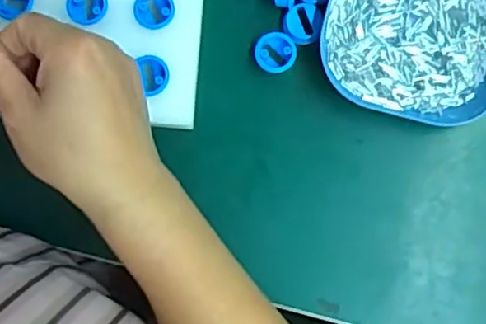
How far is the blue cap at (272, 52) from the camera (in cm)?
42.6
